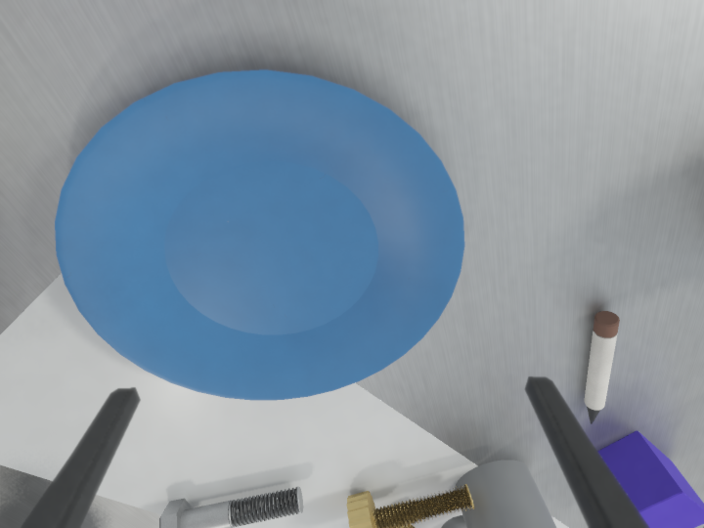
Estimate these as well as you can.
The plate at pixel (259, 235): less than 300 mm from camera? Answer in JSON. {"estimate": true}
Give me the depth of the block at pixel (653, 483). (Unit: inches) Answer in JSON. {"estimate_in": 14.0}
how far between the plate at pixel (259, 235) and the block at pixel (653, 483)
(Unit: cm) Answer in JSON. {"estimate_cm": 37.9}
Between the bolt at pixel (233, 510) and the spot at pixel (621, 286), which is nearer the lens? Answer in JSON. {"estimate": "spot at pixel (621, 286)"}
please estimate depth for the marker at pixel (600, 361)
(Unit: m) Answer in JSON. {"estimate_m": 0.296}
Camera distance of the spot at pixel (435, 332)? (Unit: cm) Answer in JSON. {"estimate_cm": 27.6}
